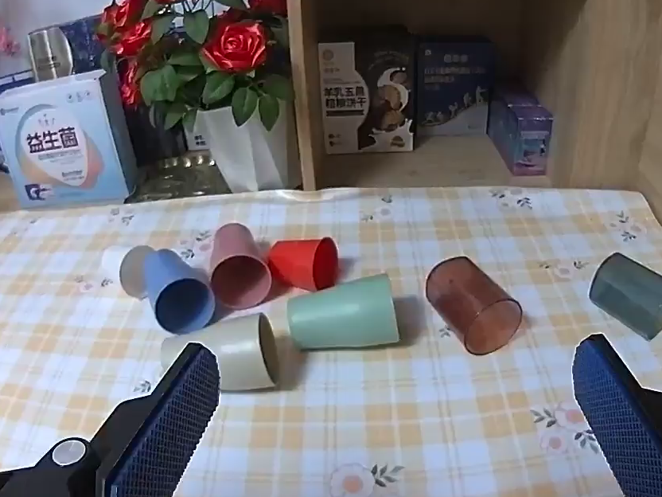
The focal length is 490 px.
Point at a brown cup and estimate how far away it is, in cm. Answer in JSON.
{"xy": [472, 303], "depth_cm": 47.2}
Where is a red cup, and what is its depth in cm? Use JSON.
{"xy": [300, 264], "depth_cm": 55.0}
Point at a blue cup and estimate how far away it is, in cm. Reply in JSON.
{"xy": [181, 296], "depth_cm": 52.3}
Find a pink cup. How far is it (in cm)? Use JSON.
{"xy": [238, 271], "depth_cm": 57.3}
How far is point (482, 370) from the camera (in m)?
0.48
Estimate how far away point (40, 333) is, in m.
0.49
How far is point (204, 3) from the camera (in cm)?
56.9
